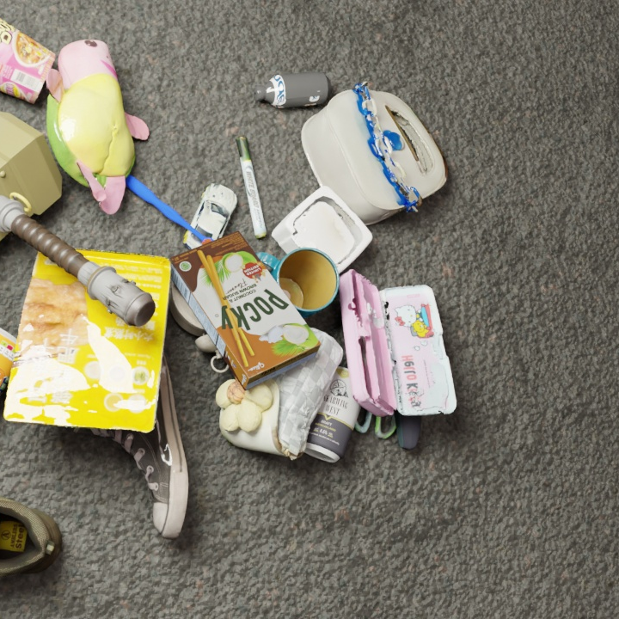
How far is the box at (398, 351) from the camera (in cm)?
103.7
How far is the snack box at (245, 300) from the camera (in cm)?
95.2
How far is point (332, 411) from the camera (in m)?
0.996
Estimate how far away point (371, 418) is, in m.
1.070
